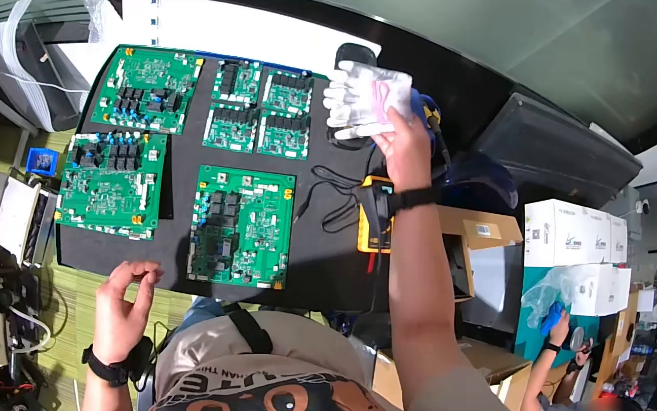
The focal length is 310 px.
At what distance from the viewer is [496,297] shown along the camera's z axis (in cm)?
106.2

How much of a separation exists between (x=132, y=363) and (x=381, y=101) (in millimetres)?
511

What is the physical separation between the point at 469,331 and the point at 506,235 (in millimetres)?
480

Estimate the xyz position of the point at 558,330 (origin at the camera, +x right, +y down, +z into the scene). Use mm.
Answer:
(813, 440, 806)

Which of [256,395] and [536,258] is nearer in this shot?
[256,395]

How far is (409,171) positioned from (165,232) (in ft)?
1.347

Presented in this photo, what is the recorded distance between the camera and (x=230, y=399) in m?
0.225

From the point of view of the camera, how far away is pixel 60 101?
95.3 centimetres

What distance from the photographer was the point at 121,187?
44.1 cm

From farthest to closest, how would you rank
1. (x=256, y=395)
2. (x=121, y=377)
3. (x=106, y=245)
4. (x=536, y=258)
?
1. (x=536, y=258)
2. (x=106, y=245)
3. (x=121, y=377)
4. (x=256, y=395)

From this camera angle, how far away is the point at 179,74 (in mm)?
520

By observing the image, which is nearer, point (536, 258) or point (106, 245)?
point (106, 245)

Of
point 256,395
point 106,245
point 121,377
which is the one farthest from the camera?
point 106,245

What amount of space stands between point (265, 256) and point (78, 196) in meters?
0.355

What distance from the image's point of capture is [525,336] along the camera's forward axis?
2.672ft

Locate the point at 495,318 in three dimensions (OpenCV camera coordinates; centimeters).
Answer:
(65.8, 44.3, 103.9)

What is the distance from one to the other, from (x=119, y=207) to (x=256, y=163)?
0.259 m

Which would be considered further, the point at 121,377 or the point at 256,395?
the point at 121,377

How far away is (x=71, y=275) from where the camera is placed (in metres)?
1.086

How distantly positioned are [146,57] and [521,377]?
1232mm

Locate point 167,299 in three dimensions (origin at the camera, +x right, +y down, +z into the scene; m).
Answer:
(-0.701, 0.418, 1.195)

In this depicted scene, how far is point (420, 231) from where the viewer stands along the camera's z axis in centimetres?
40.0

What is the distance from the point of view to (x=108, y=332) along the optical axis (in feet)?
0.867
